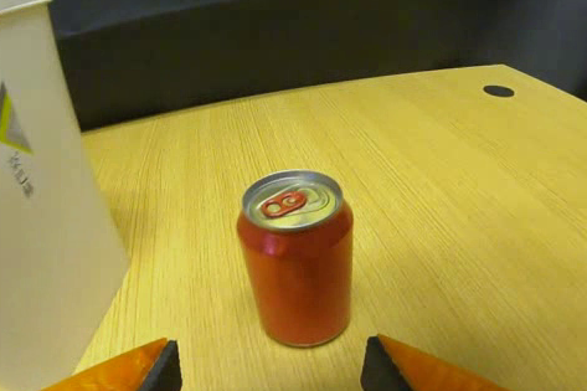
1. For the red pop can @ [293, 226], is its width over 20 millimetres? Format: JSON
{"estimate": true}
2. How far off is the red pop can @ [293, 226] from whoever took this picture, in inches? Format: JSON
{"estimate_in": 7.2}
